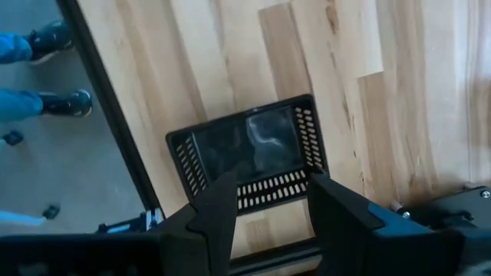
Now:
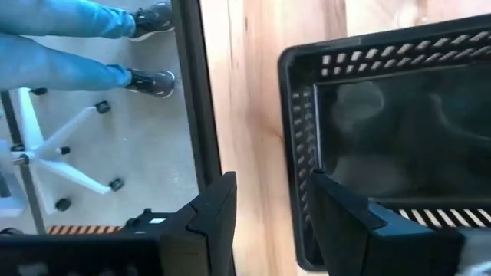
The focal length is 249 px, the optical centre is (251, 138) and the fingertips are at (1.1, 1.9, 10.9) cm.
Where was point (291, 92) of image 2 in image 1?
[175, 150]
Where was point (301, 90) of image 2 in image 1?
[183, 143]
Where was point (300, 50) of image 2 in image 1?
[176, 132]
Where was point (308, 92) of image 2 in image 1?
[189, 140]
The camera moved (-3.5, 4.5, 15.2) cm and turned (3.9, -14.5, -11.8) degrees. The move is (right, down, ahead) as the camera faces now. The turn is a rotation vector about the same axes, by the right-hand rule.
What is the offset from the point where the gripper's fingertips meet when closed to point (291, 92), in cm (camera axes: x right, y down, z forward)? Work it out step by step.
In image 1: (175, 150)
Lens distortion: small
Without the rotation = (175, 150) rotated by (-3.9, 14.5, 11.8) degrees = (237, 157)
Shift in y = 157 − 92 = 65 px
Pixels from centre = 157 − 138 = 19 px
Depth = (focal length × move down − pixels from centre × move ahead) ÷ shift = (249 × 4.5 − 19 × 15.2) ÷ 65 = (1120.5 − 288.8) ÷ 65 = 831.7 ÷ 65 = 12.8 cm
Right of the camera = (x − centre x) × depth ÷ focal length = (291 − 251) × 12.8 ÷ 249 = 2.1 cm
Down from the camera = (y − centre y) × depth ÷ focal length = (92 − 138) × 12.8 ÷ 249 = -2.4 cm
From the fingertips = (right, down, depth) − fingertips = (2.1, -2.4, 12.8) − (1.1, 1.9, 10.9) = (1.0, -4.3, 1.9) cm
Between the fingers? no
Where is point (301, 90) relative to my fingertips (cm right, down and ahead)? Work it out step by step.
In image 1: (183, 143)
Lens distortion: small
Without the rotation = (183, 143) rotated by (-3.9, 14.5, 11.8) degrees = (246, 152)
Shift in y = 152 − 90 = 62 px
Pixels from centre = 152 − 138 = 14 px
Depth = (focal length × move down − pixels from centre × move ahead) ÷ shift = (249 × 4.5 − 14 × 15.2) ÷ 62 = (1120.5 − 212.8) ÷ 62 = 907.7 ÷ 62 = 14.6 cm
Right of the camera = (x − centre x) × depth ÷ focal length = (301 − 251) × 14.6 ÷ 249 = 2.9 cm
Down from the camera = (y − centre y) × depth ÷ focal length = (90 − 138) × 14.6 ÷ 249 = -2.8 cm
From the fingertips = (right, down, depth) − fingertips = (2.9, -2.8, 14.6) − (1.1, 1.9, 10.9) = (1.8, -4.7, 3.7) cm
Between the fingers? no
